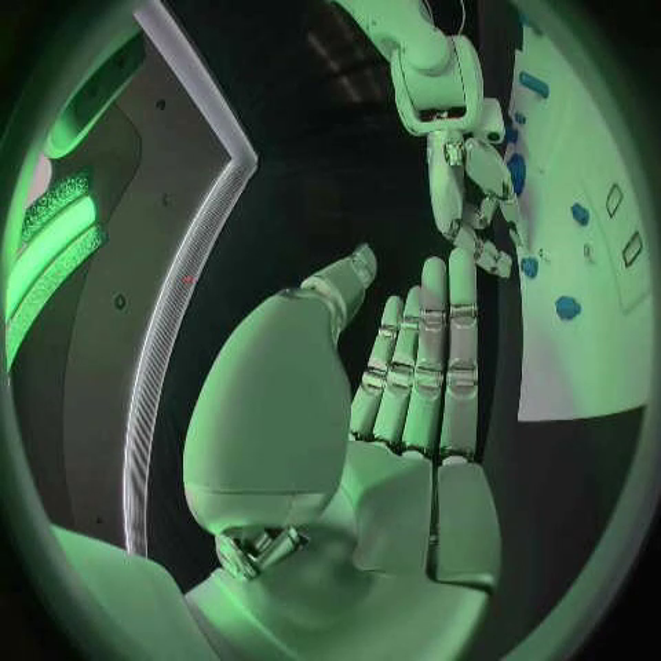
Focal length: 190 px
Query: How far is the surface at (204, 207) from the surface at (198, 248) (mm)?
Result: I get 341mm.
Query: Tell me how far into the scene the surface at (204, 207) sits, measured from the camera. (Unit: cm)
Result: About 137.3cm.
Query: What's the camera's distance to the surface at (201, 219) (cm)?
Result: I'd say 134.9cm.
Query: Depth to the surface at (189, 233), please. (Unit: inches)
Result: Its depth is about 52.1in.
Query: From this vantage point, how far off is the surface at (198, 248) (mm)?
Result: Roughly 1370mm from the viewpoint.
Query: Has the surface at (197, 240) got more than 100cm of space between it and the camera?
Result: yep
